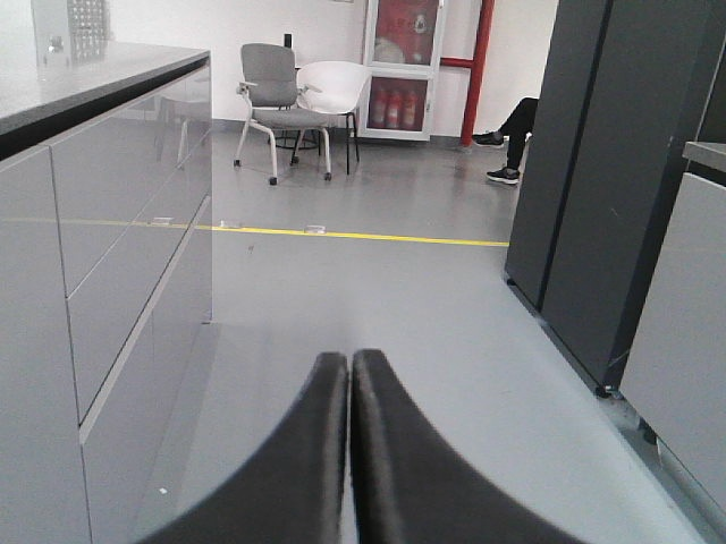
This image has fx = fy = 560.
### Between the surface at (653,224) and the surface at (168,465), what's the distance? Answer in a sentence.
The straight-line distance between the surface at (653,224) and the surface at (168,465) is 140 cm.

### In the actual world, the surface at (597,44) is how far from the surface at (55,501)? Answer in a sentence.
The segment joining the surface at (597,44) and the surface at (55,501) has a length of 191 cm.

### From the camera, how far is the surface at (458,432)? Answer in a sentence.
Measured from the camera, the surface at (458,432) is 154 cm away.

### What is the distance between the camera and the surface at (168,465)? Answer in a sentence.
From where the picture was taken, the surface at (168,465) is about 135 cm away.

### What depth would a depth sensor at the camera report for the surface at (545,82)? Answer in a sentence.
From the lens, the surface at (545,82) is about 222 cm away.

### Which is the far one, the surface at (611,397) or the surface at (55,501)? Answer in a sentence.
Of the pair the surface at (611,397) and the surface at (55,501), the one farther out is the surface at (611,397).

